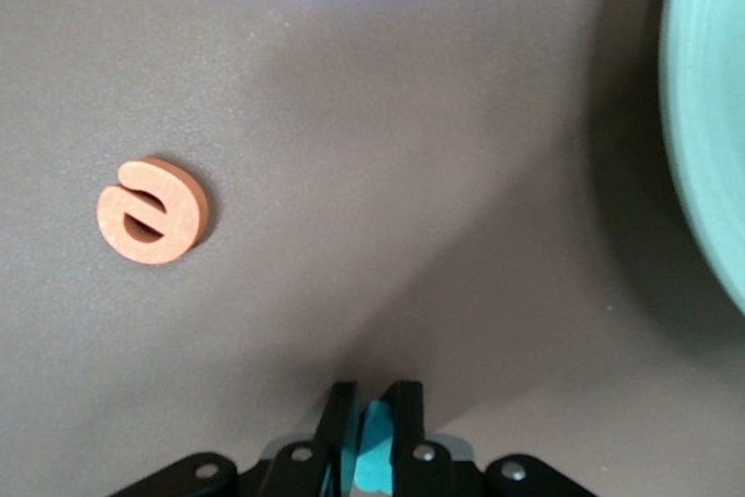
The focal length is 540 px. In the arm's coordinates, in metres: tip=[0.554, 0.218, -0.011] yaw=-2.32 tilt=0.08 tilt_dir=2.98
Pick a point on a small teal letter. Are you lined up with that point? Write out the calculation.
Small teal letter: at (374, 446)
Spot straight below the gripper: (382, 414)
Offset right in the image ~ -0.002 m
Offset up in the image ~ -0.002 m
Image right, in the arm's axes = (cos(yaw), sin(yaw)) = (cos(-2.32), sin(-2.32)) = (-0.681, -0.732)
Image up, in the arm's axes = (-sin(yaw), cos(yaw)) = (0.732, -0.681)
Move = offset right * image right + offset up * image up = -0.002 * (-0.681, -0.732) + (-0.002) * (0.732, -0.681) = (0.000, 0.003) m
New position = tip + move = (0.554, 0.218) + (0.000, 0.003) = (0.554, 0.221) m
Length of the move = sqrt(0.000**2 + 0.003**2) = 0.003 m
Lined up (within 0.02 m)? 0.003 < 0.02, so yes
